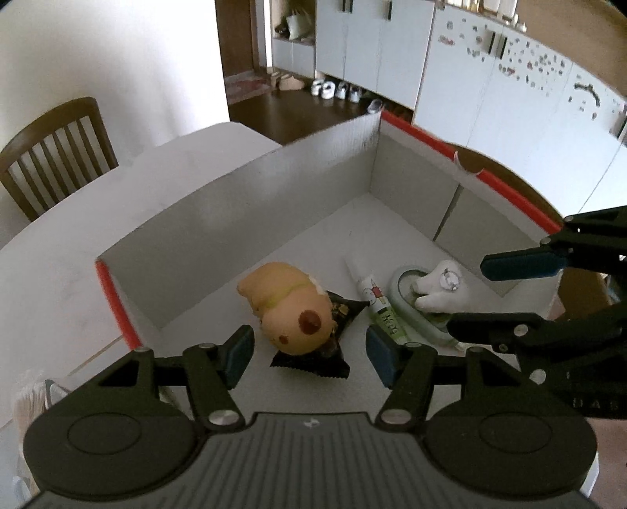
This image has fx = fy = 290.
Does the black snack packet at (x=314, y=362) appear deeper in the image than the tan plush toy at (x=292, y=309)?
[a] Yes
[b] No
a
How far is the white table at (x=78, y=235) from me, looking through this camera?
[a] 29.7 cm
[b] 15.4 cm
a
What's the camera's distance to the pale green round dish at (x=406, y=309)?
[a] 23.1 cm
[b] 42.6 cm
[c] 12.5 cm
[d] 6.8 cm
a
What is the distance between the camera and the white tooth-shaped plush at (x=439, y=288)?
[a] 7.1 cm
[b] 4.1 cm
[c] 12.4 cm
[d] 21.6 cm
d
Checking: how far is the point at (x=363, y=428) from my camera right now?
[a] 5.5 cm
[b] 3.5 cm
a
